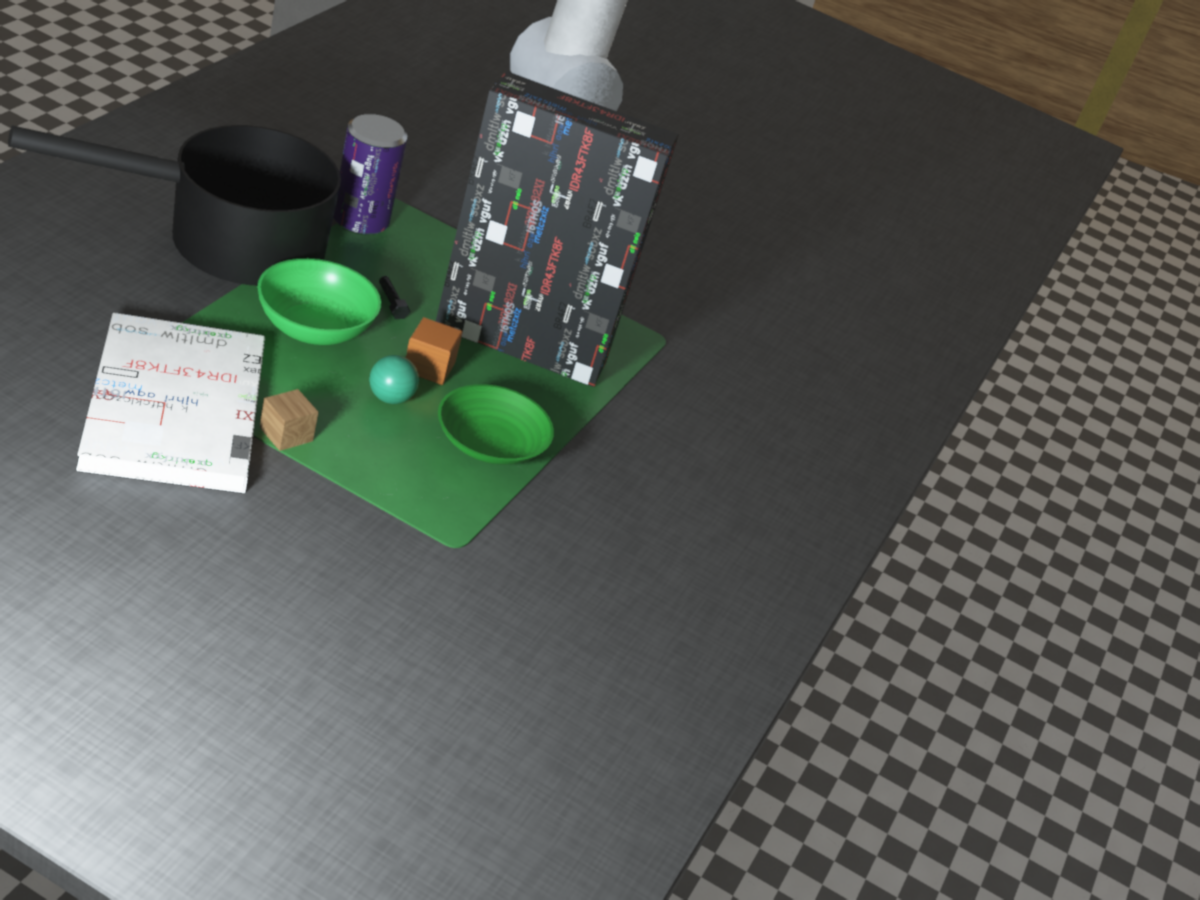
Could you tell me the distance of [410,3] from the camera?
7.766ft

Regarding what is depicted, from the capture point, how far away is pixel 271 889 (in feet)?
3.930

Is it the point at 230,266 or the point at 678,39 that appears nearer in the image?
the point at 230,266

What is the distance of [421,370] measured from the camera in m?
1.695

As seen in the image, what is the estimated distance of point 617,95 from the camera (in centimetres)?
197.8

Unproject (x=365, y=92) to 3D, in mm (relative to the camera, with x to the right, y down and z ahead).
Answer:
(-302, -461, 2135)

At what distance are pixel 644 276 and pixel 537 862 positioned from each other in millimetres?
871

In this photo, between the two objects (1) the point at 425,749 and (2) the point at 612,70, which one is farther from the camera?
(2) the point at 612,70

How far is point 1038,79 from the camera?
4.826 meters

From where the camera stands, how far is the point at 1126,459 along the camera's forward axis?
11.971 feet

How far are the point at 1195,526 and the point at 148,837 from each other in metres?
2.808

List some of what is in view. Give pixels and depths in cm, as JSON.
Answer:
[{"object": "book", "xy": [173, 404], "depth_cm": 154.4}, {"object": "box", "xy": [552, 226], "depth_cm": 166.7}]

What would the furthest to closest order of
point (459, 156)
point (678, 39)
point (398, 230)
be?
point (678, 39), point (459, 156), point (398, 230)

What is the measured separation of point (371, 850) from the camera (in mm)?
1245

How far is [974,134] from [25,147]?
1.441 m

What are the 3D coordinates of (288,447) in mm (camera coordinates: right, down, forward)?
(-294, -2, 1566)

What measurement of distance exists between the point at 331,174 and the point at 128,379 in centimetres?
37.0

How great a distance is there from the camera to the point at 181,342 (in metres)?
1.617
